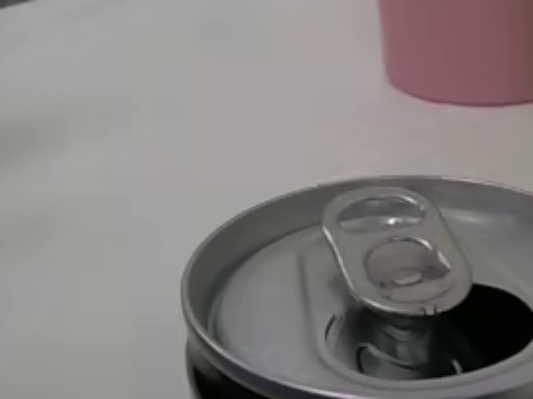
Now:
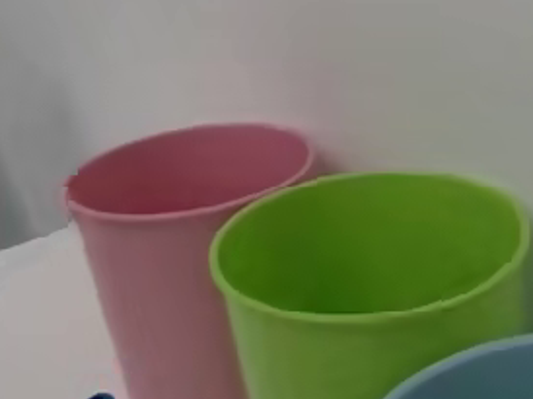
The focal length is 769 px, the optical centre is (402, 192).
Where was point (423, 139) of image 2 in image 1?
out of view
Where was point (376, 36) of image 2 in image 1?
out of view
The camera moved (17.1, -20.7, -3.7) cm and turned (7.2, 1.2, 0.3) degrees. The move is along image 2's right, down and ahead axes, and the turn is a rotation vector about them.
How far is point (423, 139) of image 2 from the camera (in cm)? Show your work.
Match in image 1: out of view, so can't triangulate
Depth ≈ 47.3 cm
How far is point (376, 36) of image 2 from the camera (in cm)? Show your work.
Match in image 1: out of view, so can't triangulate
Depth ≈ 47.3 cm
